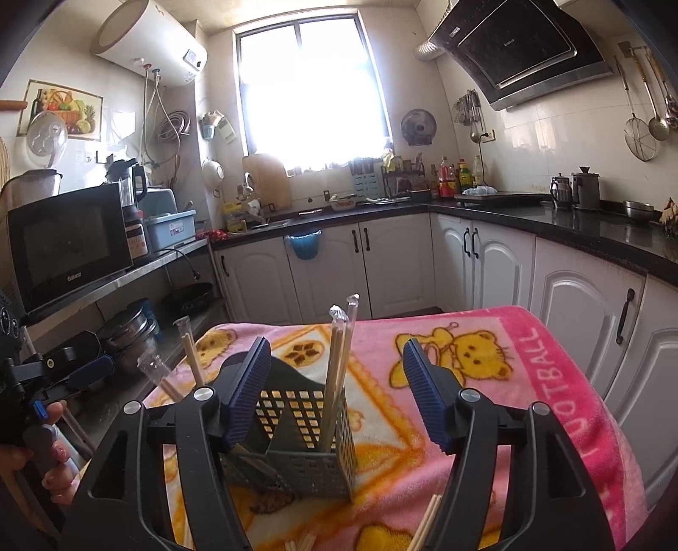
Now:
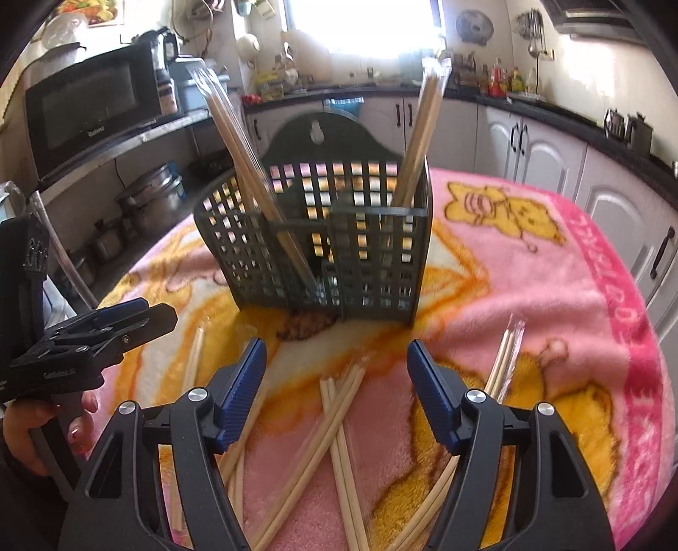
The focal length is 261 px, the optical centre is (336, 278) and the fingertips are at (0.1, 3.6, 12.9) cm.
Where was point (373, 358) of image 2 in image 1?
[321, 527]
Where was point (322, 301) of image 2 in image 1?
[280, 488]
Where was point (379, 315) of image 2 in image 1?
[326, 496]
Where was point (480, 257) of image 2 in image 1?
[419, 425]
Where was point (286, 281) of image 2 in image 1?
[249, 476]
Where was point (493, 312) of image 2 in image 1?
[423, 481]
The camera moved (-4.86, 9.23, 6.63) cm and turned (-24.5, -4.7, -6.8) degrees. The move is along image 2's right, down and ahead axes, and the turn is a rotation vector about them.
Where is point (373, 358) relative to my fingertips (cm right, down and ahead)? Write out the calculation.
Same point in image 1: (321, 527)
Lens distortion: too large to triangulate
Depth by eye: about 19.2 cm
Right of the camera: about 2.8 cm
Down from the camera: about 6.1 cm
From the fingertips = (right, down, depth) - fingertips = (2.8, 6.1, 19.2) - (0.1, 3.6, 12.9) = (2.7, 2.5, 6.3) cm
Would closing now pinch that exact spot? no
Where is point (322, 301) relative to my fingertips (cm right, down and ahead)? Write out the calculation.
Same point in image 1: (280, 488)
Lens distortion: too large to triangulate
Depth by eye: about 22.3 cm
Right of the camera = (x - centre x) * depth / focal length = (322 - 336) * 22.3 / 261 = -1.2 cm
Down from the camera = (y - centre y) * depth / focal length = (301 - 278) * 22.3 / 261 = 2.0 cm
From the fingertips = (right, down, depth) - fingertips = (-1.2, 2.0, 22.3) - (0.1, 3.6, 12.9) = (-1.3, -1.6, 9.4) cm
Would closing now pinch that exact spot? no
